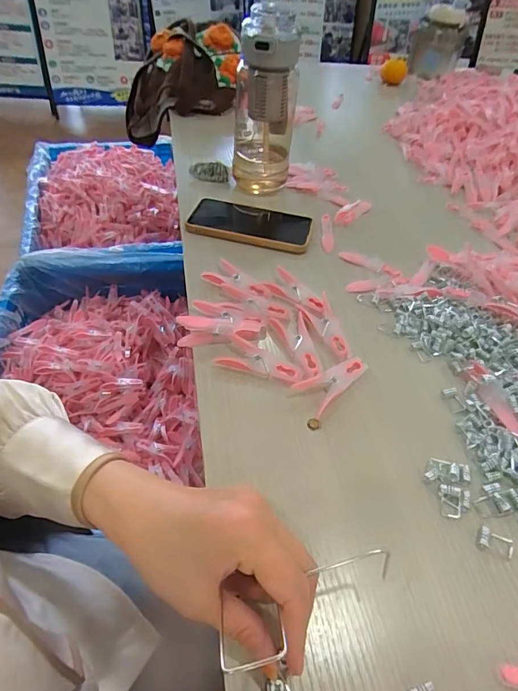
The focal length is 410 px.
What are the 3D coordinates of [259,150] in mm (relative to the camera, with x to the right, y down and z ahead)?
(0, -280, 591)

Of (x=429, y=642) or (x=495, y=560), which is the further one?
(x=495, y=560)

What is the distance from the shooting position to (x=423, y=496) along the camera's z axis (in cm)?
31.5

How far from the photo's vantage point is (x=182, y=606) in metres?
0.231

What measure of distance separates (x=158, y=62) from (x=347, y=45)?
1789mm

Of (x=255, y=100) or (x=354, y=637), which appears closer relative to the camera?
(x=354, y=637)

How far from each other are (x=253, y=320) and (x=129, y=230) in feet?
2.759

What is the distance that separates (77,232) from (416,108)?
86.6 cm

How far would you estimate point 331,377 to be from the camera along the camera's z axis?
0.368 meters

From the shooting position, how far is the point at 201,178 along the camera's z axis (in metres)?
0.608

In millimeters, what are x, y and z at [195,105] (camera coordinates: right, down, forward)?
(-117, -440, 754)

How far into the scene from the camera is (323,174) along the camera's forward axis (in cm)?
62.6

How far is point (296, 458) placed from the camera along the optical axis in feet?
1.085

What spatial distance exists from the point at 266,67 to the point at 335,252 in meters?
0.228

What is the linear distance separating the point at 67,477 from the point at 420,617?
0.795 ft

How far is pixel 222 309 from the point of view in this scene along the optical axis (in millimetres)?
416

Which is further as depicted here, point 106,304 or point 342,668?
point 106,304

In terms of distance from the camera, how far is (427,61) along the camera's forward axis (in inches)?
40.32

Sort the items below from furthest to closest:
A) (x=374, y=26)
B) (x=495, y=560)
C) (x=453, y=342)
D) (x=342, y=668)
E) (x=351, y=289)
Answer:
(x=374, y=26) → (x=351, y=289) → (x=453, y=342) → (x=495, y=560) → (x=342, y=668)

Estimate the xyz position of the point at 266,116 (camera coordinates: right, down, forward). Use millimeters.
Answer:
(9, -291, 523)

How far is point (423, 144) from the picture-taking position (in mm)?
718

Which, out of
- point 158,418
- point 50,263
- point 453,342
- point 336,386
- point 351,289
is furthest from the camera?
point 50,263

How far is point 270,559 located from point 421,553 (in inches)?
5.15
